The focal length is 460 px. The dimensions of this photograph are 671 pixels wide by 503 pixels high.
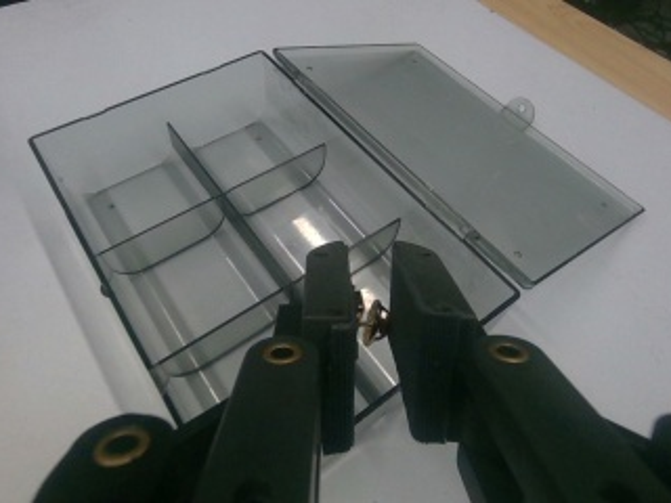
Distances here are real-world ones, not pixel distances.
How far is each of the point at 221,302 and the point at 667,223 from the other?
0.785 feet

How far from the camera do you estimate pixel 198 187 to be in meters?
0.24

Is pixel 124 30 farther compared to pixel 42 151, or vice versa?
pixel 124 30

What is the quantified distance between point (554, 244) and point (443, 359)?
0.19m

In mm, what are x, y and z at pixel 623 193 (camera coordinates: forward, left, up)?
(258, -160, 32)

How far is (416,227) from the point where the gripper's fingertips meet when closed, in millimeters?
97

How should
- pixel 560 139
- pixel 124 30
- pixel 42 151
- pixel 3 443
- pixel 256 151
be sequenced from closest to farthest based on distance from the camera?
pixel 3 443 < pixel 42 151 < pixel 256 151 < pixel 560 139 < pixel 124 30

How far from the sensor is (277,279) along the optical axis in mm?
209

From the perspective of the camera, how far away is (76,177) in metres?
0.23

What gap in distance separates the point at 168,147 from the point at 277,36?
0.14 m

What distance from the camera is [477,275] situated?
0.18m

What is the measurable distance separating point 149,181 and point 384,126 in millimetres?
141

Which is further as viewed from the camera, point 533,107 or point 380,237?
point 533,107

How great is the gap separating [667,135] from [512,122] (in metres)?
0.10

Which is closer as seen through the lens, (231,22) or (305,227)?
(305,227)

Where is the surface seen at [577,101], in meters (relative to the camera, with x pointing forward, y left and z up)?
(0.305, -0.160, 0.099)

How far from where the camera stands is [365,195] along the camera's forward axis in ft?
0.74

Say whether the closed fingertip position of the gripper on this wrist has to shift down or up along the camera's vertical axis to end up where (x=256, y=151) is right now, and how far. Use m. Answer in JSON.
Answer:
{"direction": "up", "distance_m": 0.064}

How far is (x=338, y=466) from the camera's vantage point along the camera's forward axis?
0.572ft

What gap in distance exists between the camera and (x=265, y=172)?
0.722 ft

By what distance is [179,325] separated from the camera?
0.659 ft

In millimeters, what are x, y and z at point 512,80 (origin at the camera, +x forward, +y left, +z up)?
(315, -121, 117)

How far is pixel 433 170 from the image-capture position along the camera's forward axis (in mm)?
261

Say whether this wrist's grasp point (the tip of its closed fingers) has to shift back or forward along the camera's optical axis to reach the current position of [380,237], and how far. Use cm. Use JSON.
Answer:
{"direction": "forward", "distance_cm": 9.5}

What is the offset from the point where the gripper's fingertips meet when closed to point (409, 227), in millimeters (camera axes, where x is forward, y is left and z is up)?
(95, -28, 17)

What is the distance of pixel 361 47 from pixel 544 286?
211mm

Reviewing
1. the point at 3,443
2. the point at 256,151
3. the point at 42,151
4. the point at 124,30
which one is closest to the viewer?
the point at 3,443
